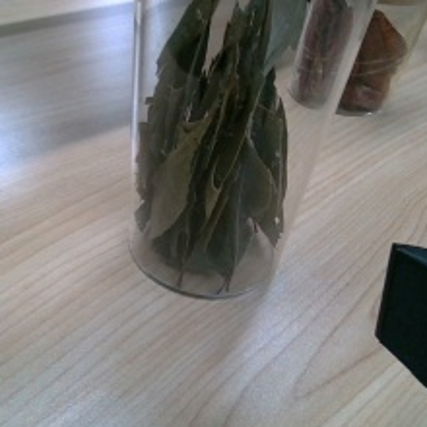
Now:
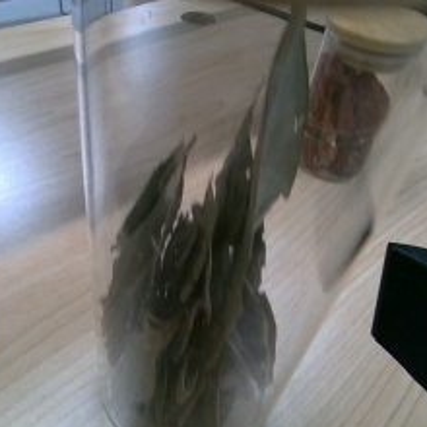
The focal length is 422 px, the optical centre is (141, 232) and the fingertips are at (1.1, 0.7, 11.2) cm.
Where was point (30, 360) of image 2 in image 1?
[65, 229]
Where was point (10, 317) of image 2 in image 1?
[45, 201]
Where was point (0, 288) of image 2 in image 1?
[35, 180]
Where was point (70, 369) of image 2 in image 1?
[102, 235]
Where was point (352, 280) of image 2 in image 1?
[348, 180]
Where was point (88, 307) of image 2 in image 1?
[115, 194]
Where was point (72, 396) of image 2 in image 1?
[106, 253]
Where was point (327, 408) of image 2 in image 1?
[328, 264]
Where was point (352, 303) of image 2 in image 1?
[348, 196]
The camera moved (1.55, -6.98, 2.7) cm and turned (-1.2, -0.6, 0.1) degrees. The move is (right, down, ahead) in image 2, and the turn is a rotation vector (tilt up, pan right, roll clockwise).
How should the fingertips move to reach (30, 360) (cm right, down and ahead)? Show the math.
Same point in image 1: (65, 229)
Lens distortion: small
With the camera's turn undone = (65, 229) rotated by (1.2, 0.6, -0.1) degrees = (70, 220)
Shift in y = 220 - 360 = -140 px
Pixels from centre = 220 - 232 = -12 px
Depth = (focal length · move down - pixels from centre · move ahead) / shift = (422 · (-6.98) - (-12) · 2.7) / (-140) = (-2945.56 - (-32.4)) / (-140) = -2913.16 / (-140) = 20.8 cm
Right of the camera = (x - centre x) · depth / focal length = (30 - 141) · 20.8 / 422 = -5.5 cm
Down from the camera = (y - centre y) · depth / focal length = (360 - 232) · 20.8 / 422 = 6.3 cm
Offset = (right, down, depth) - fingertips = (-5.5, 6.3, 20.8) - (1.1, 0.7, 11.2) = (-6.6, 5.6, 9.6) cm
Would closing now pinch that exact spot? no
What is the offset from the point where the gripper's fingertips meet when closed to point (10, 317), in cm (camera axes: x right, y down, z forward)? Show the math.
Same point in image 1: (45, 201)
Lens distortion: small
With the camera's turn undone = (45, 201) rotated by (1.2, 0.6, -0.1) degrees = (49, 192)
Shift in y = 192 - 317 = -125 px
Pixels from centre = 192 - 232 = -40 px
Depth = (focal length · move down - pixels from centre · move ahead) / shift = (422 · (-6.98) - (-40) · 2.7) / (-125) = (-2945.56 - (-108)) / (-125) = -2837.56 / (-125) = 22.7 cm
Right of the camera = (x - centre x) · depth / focal length = (10 - 141) · 22.7 / 422 = -7.0 cm
Down from the camera = (y - centre y) · depth / focal length = (317 - 232) · 22.7 / 422 = 4.6 cm
Offset = (right, down, depth) - fingertips = (-7.0, 4.6, 22.7) - (1.1, 0.7, 11.2) = (-8.1, 3.9, 11.5) cm
Would closing now pinch that exact spot? no
